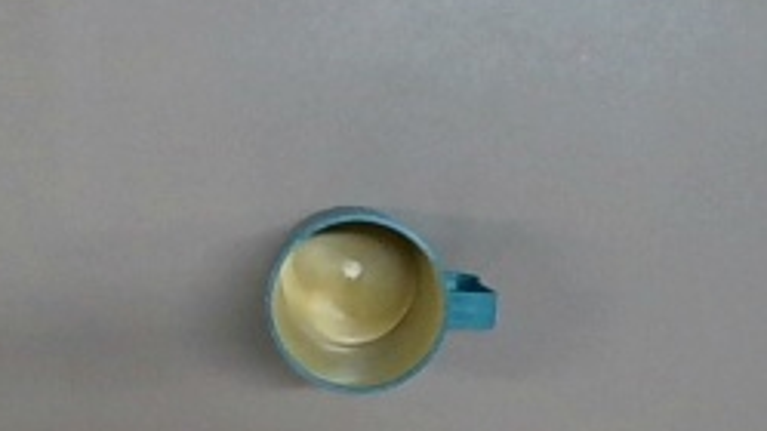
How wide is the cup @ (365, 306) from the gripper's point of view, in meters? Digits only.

0.096

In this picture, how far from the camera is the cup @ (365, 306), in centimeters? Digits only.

63.0

